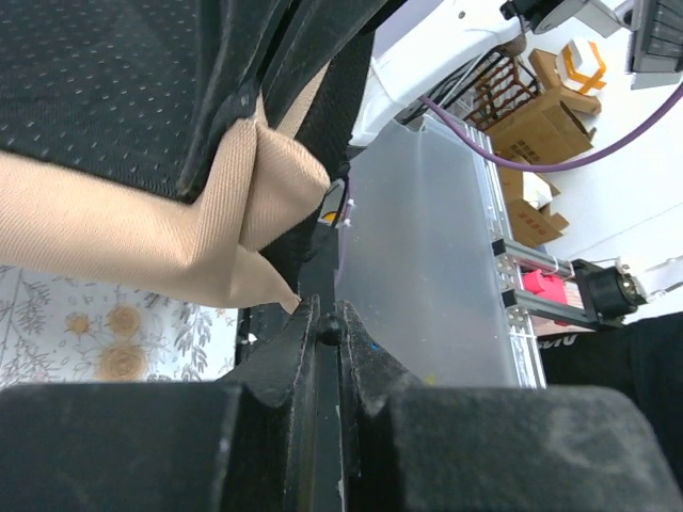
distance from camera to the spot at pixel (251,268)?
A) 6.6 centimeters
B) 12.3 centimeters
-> B
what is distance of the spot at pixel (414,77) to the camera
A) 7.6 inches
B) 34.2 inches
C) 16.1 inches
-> C
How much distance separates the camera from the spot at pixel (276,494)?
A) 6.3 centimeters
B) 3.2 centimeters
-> A
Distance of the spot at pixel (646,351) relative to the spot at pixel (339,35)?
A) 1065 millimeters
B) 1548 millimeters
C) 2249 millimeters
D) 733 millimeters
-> A
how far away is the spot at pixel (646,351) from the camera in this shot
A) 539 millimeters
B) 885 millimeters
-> B
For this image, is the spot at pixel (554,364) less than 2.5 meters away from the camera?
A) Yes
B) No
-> A
